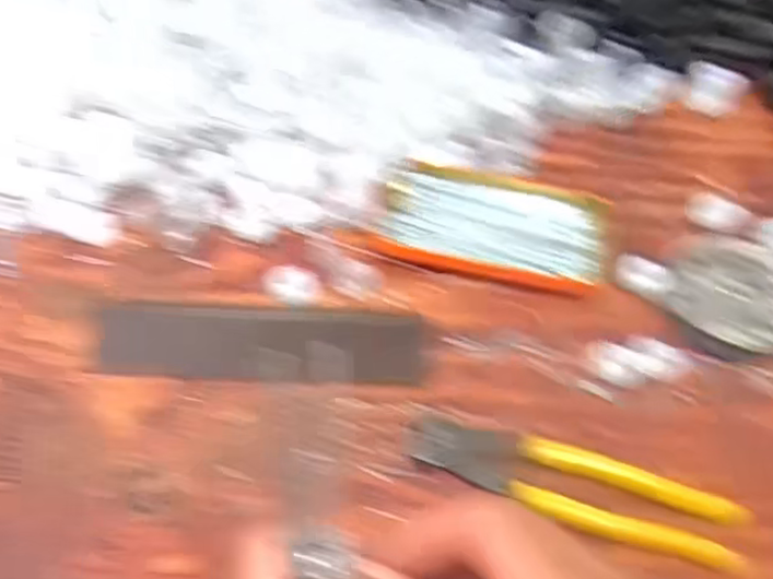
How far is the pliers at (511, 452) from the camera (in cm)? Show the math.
Edge pixels: (405, 445), (745, 559)
Real span across the line of sight ≈ 18.8 cm
Apparent span = √((745 - 405)² + (559 - 445)²) = 359 px
Focal length ≈ 740 px
Distance from the camera = focal length · real span / apparent span = 740 · 18.8 / 359 = 38.8 cm
